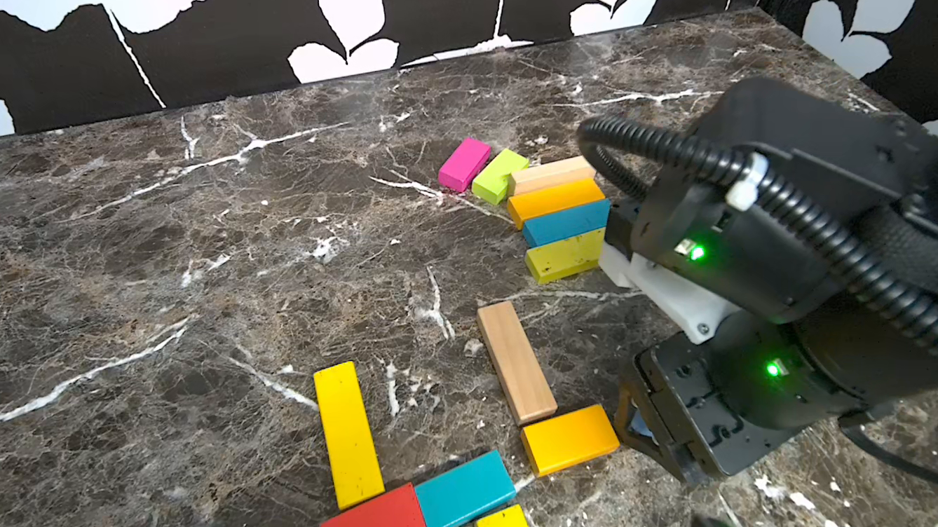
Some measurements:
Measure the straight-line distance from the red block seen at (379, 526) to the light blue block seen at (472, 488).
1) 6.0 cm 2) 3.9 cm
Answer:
1)
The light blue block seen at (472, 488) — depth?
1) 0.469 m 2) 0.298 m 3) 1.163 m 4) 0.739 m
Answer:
2)
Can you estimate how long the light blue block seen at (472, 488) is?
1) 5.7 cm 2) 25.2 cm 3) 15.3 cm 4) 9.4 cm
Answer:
1)
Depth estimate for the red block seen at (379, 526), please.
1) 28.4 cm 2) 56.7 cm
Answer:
1)
